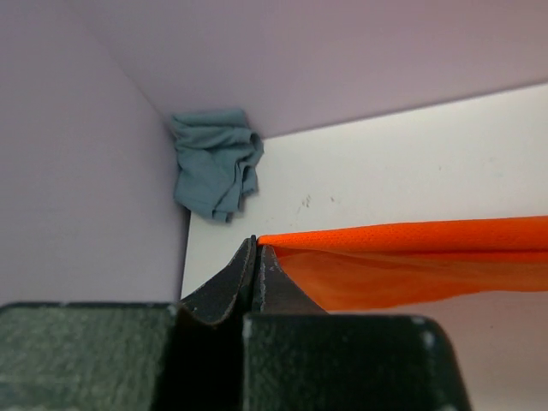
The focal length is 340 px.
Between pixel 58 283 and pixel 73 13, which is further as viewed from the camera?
pixel 73 13

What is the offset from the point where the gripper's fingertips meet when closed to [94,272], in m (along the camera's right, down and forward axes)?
(-0.236, 0.071, 0.302)

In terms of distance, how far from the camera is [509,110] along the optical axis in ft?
1.99

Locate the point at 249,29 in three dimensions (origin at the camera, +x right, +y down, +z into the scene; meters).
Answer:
(-0.036, -0.277, 0.518)

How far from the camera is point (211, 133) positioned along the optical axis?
69.0cm

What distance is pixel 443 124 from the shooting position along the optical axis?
0.63 meters

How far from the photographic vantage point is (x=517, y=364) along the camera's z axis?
43.6 cm

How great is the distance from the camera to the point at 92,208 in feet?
1.52

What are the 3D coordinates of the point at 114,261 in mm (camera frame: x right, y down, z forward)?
(-233, 79, 491)

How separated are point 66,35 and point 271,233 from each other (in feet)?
1.45

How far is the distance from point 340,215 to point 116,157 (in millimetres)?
392

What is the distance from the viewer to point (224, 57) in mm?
564

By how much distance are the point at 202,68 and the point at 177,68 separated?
0.141 feet

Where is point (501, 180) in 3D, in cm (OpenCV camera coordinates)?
(38.1, -4.6, 55.2)

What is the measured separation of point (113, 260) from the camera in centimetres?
48.9

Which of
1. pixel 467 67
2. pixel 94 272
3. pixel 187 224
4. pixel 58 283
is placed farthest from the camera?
pixel 187 224

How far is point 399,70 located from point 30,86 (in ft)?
1.83

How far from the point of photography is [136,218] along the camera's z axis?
0.56 m

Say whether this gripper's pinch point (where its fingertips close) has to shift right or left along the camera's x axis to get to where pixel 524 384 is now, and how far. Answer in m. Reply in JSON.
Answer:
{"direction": "right", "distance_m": 0.328}

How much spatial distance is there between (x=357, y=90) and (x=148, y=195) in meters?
0.43

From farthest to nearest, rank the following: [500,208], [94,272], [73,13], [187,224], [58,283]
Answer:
[187,224] > [500,208] > [73,13] > [94,272] > [58,283]

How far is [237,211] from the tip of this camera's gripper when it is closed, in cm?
53.1

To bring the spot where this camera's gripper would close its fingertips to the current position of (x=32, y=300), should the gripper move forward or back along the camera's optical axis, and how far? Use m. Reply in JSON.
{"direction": "forward", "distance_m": 0.209}

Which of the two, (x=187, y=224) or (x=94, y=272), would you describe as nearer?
(x=94, y=272)

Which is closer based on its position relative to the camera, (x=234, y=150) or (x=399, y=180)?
(x=399, y=180)

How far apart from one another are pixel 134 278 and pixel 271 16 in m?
0.46

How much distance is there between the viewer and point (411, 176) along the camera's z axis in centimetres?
60.2
